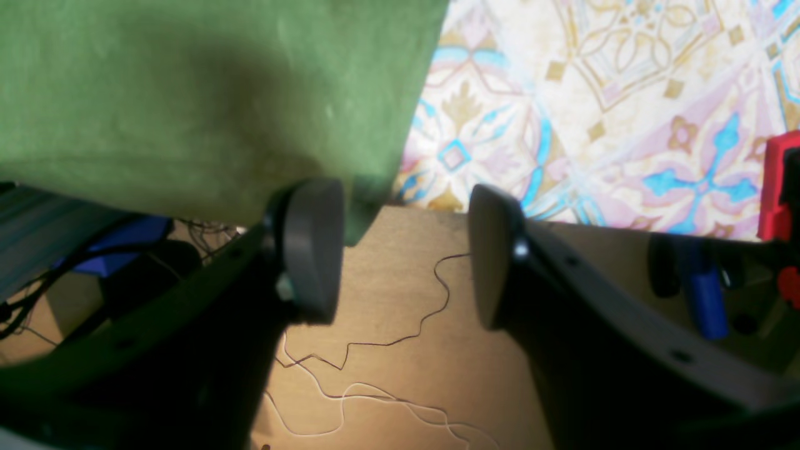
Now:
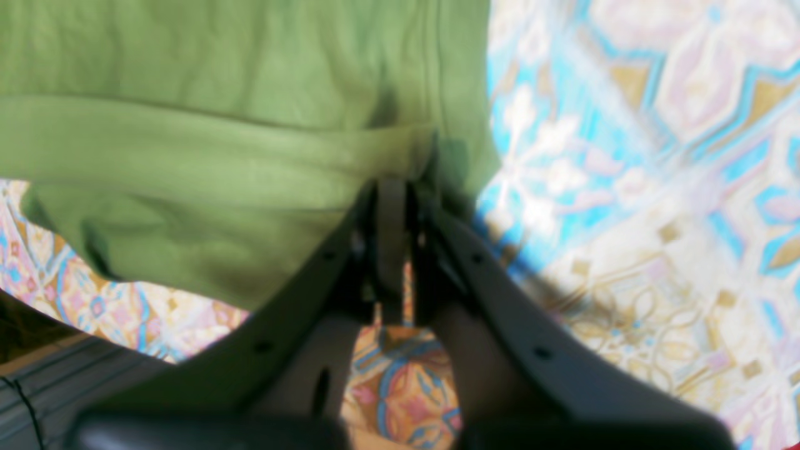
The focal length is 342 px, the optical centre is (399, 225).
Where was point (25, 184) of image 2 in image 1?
out of view
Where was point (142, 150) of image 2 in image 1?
out of view
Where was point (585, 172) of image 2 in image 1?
out of view
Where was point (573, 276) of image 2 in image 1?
out of view
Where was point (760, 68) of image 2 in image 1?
out of view
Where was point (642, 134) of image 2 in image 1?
out of view
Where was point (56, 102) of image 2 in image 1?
out of view
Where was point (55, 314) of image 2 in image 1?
out of view
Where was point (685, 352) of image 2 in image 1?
[688, 19]
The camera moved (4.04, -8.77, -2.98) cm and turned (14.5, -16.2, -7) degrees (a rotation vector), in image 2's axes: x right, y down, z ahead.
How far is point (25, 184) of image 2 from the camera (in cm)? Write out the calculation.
In image 1: out of view, so can't triangulate
Depth ≈ 23.8 cm
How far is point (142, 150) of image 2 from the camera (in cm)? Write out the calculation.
In image 1: out of view, so can't triangulate
Depth ≈ 17.3 cm
